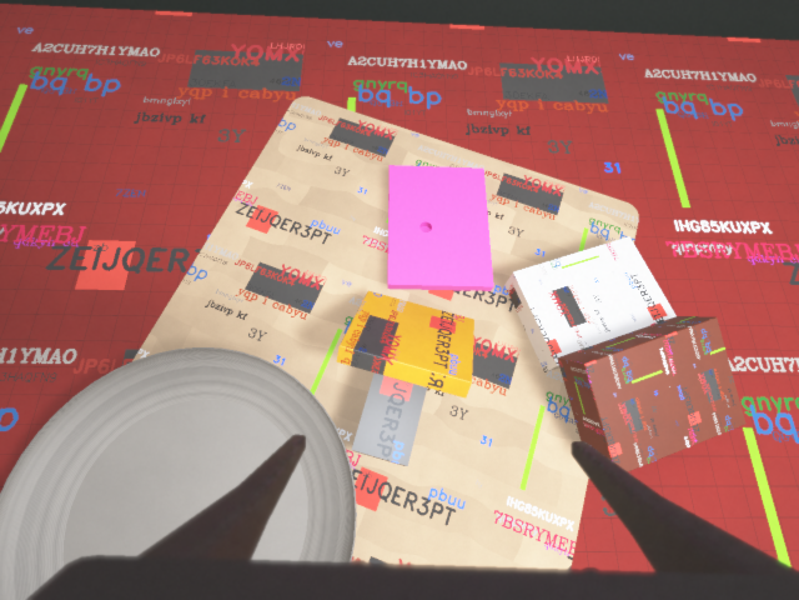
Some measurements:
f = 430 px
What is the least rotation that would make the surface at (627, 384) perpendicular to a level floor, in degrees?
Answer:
~69°
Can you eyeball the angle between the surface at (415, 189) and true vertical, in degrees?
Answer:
~90°
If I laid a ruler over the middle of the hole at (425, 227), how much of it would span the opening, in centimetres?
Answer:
~1.2 cm
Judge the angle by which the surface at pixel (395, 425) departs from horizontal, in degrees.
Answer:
~0°
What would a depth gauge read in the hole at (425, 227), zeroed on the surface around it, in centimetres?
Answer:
~0.8 cm
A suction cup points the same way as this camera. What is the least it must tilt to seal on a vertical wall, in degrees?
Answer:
~69°
